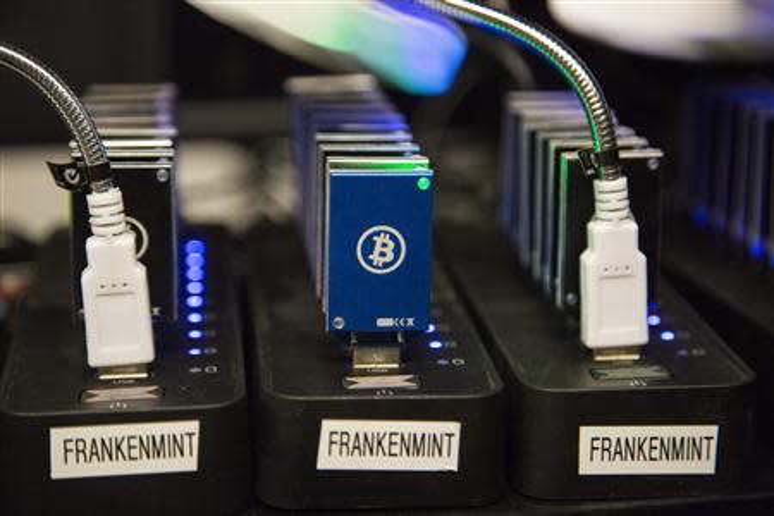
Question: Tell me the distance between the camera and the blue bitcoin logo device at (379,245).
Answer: About 0.473 m

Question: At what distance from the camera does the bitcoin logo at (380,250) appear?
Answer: About 0.474 m

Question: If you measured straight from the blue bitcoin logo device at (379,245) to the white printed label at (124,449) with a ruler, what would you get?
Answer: About 0.076 m

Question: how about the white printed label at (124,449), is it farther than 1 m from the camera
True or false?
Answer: False

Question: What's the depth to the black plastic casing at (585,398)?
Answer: About 0.479 m

